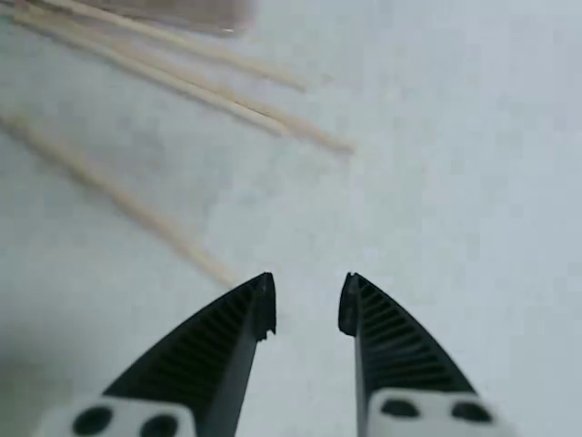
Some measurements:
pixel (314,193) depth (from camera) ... 24 cm
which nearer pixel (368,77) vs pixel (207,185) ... pixel (207,185)
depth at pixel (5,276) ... 18 cm
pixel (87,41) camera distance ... 21 cm
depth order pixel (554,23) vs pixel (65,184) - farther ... pixel (554,23)
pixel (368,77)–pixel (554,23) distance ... 18 cm
